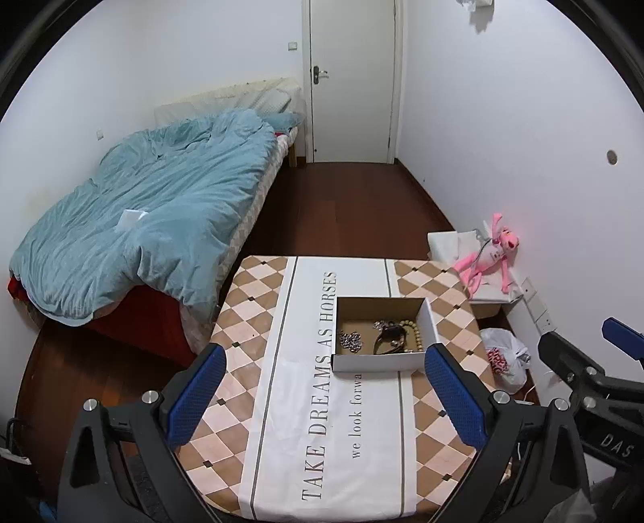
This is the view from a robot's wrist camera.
1. The shallow cardboard box at [378, 362] and point [405, 396]: distance (cm)? Leave out the unit.
9
2. Depth-wise, how much farther is point [172, 203] than the cloth-covered table at [322, 443] (cm)? Leave out the unit.
22
3. How far away does the closed door at [352, 81] sit from the point where this was shot (cm)? Leave out the unit.
179
